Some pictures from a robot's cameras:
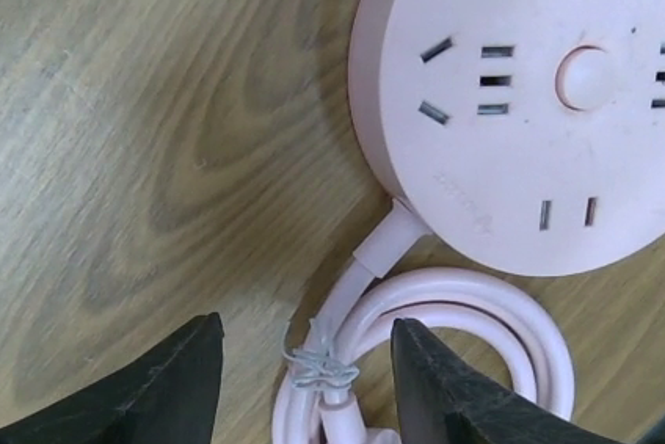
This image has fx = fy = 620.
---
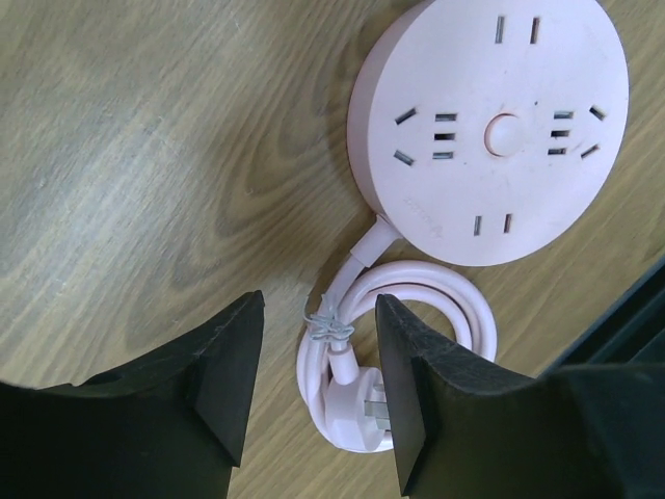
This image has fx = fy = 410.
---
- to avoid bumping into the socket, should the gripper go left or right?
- Left.
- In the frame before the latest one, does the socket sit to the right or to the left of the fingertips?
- Right.
